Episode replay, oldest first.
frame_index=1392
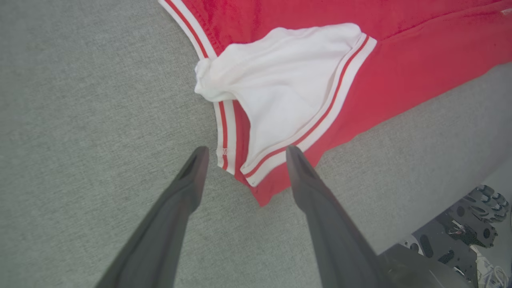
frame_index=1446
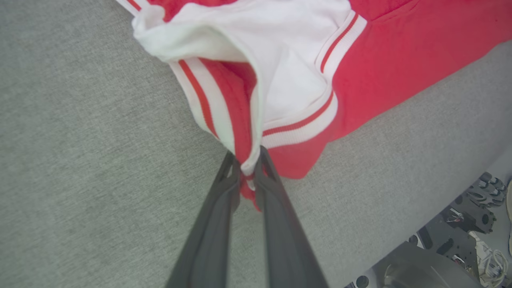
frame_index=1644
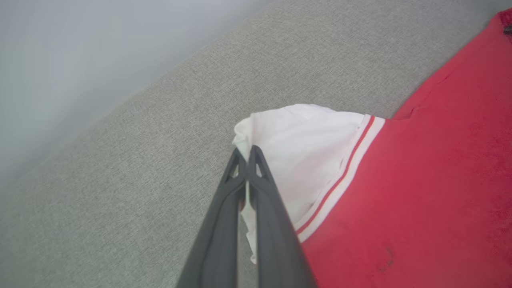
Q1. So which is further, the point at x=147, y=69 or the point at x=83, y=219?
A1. point at x=147, y=69

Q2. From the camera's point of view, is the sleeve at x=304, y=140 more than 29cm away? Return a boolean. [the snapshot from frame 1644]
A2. false

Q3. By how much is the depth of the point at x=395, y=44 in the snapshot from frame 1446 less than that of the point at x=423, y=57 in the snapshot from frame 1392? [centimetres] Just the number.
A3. 3.3

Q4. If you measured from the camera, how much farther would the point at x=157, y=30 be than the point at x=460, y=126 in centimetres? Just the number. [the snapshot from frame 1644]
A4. 15.7

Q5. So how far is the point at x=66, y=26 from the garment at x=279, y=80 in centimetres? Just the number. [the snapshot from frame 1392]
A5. 19.2

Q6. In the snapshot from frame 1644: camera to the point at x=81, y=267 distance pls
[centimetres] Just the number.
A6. 16.8

